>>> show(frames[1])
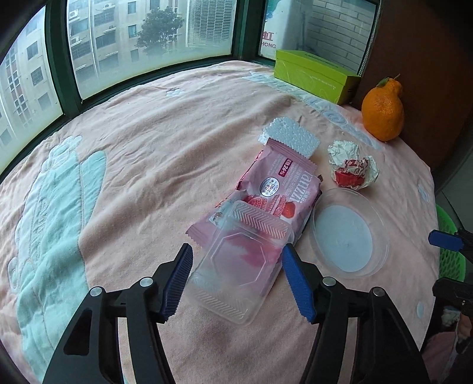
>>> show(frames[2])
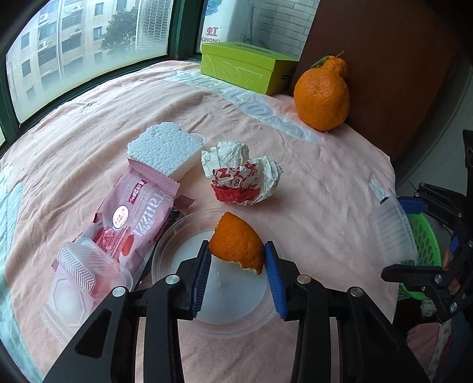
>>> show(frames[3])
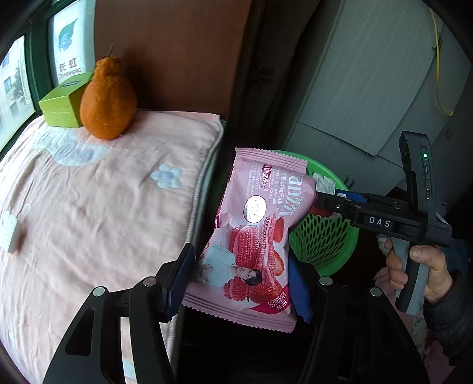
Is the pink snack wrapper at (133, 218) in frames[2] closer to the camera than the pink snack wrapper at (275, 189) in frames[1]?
yes
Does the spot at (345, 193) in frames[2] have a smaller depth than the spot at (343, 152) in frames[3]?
yes
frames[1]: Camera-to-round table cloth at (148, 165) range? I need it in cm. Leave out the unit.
18.8
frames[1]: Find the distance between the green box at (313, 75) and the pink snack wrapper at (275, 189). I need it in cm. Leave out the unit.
37.0
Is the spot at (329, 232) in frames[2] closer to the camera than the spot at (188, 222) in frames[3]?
yes
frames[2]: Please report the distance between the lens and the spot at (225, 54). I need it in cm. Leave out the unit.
30.9
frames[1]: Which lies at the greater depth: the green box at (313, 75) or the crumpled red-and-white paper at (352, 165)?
green box
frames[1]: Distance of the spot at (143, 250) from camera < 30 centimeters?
yes
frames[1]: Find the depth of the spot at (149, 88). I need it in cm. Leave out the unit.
32.4
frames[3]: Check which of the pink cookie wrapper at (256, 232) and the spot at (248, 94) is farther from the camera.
spot at (248, 94)
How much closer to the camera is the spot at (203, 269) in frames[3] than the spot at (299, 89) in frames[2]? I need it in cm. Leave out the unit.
15.4
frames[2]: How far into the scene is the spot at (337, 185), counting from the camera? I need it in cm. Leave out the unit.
20.9
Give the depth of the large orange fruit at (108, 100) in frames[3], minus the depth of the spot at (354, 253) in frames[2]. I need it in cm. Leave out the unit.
4.0
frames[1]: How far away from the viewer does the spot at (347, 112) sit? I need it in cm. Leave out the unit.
31.8
